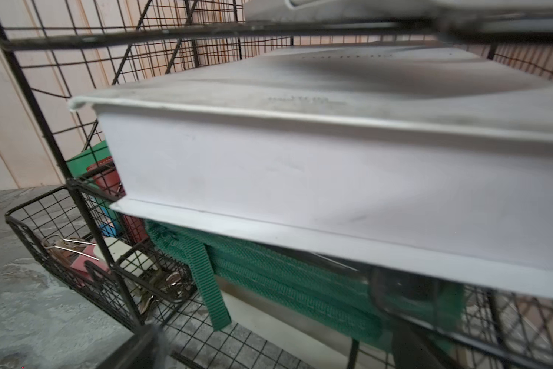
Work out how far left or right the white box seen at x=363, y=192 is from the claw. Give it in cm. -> 2.5cm to the right, roughly.
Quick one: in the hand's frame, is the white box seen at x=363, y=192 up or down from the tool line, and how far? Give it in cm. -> It's 5.4cm up.
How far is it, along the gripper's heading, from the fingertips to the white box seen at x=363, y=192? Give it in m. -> Around 0.006m to go.
